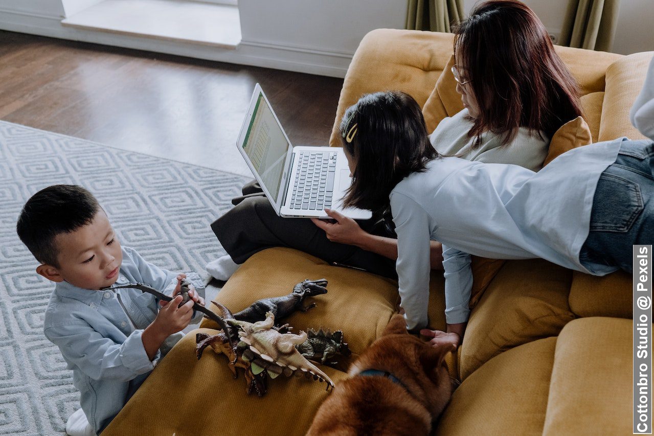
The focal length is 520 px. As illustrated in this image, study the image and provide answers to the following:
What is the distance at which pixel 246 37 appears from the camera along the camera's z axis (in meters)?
3.86

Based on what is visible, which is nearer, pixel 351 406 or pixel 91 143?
pixel 351 406

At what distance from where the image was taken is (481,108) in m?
1.45

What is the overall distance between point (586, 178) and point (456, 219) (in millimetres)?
313

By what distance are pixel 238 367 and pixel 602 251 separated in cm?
90

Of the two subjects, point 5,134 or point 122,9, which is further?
point 122,9

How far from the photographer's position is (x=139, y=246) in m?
2.32

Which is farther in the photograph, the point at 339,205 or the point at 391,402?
the point at 339,205

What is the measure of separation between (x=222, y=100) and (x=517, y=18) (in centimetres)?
247

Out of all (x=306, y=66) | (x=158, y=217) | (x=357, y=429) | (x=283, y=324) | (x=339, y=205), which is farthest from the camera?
(x=306, y=66)

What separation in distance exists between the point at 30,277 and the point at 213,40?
2404 mm

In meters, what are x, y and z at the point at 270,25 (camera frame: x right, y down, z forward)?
(-0.41, -1.41, 3.78)

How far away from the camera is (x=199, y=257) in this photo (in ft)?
7.45

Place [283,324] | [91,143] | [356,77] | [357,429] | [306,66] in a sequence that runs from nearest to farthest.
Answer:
[357,429] → [283,324] → [356,77] → [91,143] → [306,66]

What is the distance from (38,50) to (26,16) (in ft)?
1.64

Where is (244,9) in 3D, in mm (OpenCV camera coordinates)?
(-601, -1520, 3766)

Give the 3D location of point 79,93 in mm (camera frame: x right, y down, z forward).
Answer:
(-1725, -864, 3588)

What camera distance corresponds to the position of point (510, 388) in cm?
103

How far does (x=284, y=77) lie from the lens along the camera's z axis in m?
3.80

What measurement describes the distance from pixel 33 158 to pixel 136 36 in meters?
1.64

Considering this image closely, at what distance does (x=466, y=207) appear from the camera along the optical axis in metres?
1.26

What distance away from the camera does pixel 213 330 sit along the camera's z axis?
1.50 metres

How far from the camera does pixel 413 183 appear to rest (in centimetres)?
134
